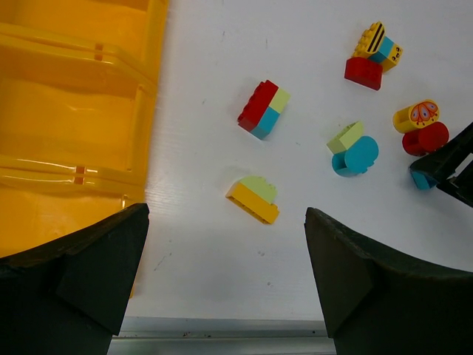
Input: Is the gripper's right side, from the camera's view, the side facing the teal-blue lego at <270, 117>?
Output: Yes.
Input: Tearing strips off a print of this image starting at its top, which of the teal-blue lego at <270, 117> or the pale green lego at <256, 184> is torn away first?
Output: The teal-blue lego.
